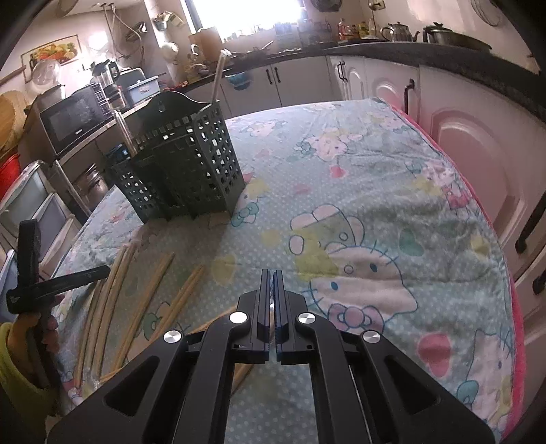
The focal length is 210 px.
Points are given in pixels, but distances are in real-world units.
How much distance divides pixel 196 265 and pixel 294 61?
155.6 cm

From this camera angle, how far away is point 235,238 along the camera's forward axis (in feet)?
0.70

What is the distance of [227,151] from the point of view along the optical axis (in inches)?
9.43

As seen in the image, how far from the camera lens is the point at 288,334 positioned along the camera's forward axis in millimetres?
74

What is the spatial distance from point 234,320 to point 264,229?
141 millimetres

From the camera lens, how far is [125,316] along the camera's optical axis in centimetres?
17.3

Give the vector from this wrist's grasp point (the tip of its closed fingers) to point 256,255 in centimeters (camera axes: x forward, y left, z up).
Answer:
(6.3, 1.5, 0.8)

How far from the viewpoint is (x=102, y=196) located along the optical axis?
80.4 cm

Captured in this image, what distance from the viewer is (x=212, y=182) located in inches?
8.71

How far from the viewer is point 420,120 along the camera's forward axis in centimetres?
33.9

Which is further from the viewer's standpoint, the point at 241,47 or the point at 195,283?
the point at 241,47

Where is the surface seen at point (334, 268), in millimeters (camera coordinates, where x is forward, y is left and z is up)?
(161, -51, -35)

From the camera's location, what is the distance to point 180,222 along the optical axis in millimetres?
264

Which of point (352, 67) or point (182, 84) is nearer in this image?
point (352, 67)

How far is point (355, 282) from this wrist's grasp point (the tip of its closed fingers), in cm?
6.7

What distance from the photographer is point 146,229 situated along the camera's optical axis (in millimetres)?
276

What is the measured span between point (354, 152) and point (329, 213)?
0.448 feet

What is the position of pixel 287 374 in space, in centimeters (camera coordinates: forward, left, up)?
(11.3, -1.1, -9.9)

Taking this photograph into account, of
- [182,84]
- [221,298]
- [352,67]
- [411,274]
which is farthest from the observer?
[182,84]

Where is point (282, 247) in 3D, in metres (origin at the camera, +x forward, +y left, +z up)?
(0.191, -0.010, -0.021)

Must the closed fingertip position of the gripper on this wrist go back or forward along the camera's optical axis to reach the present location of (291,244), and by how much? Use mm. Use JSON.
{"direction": "forward", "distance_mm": 60}

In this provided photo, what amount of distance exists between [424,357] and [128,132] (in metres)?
0.44

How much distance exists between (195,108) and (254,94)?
4.662 ft

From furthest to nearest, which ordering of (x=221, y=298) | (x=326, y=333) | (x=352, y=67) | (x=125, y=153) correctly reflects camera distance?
(x=352, y=67)
(x=125, y=153)
(x=221, y=298)
(x=326, y=333)

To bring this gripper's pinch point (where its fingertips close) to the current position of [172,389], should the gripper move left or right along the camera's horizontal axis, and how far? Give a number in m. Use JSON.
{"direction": "left", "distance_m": 0.032}

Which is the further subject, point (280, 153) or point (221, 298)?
point (280, 153)

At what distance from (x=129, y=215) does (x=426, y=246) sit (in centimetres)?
44.2
